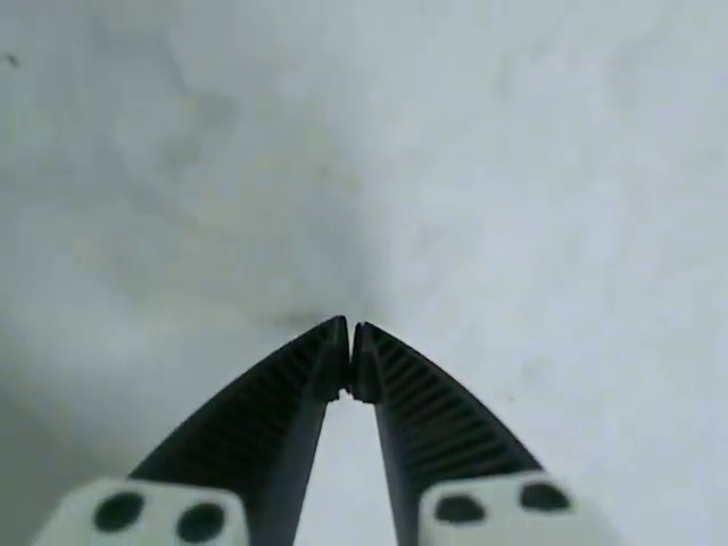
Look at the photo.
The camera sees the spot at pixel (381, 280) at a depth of 12 cm.
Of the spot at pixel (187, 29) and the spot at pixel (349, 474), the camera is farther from the spot at pixel (349, 474).
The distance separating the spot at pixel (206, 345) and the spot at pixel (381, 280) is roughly 4 cm.
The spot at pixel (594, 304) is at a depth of 13 cm.
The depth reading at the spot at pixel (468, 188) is 12 cm.
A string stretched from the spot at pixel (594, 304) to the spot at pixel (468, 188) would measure 4 cm.
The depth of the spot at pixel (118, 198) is 11 cm.
